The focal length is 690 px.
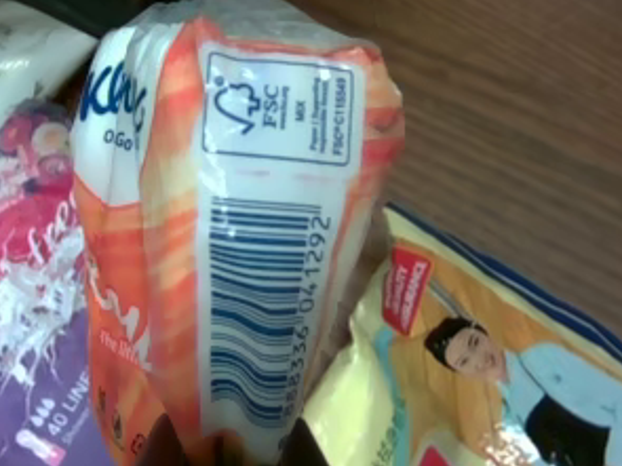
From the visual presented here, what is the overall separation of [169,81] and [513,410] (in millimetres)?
175

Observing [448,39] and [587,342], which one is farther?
[448,39]

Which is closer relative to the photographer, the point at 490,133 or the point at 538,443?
the point at 538,443

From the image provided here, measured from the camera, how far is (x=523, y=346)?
224 mm

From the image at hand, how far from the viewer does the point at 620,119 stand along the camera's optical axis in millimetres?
324

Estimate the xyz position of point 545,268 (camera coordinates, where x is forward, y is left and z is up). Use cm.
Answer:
(30.0, -9.6, -1.5)

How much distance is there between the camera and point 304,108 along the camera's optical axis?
0.064 metres

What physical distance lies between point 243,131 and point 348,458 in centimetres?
21.1

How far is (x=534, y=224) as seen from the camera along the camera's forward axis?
12.03 inches

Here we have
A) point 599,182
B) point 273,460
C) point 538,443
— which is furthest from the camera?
point 599,182

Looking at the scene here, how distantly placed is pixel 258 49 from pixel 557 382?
7.23 inches

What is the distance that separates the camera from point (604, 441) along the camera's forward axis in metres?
0.212

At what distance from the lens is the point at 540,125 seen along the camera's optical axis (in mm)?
321

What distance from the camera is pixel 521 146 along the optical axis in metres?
0.317

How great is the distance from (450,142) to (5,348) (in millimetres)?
206

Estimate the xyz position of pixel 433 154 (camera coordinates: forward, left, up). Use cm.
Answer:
(31.4, -5.4, 3.5)

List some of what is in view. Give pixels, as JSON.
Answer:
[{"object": "barcode", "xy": [258, 325]}]

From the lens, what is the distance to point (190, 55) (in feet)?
0.218
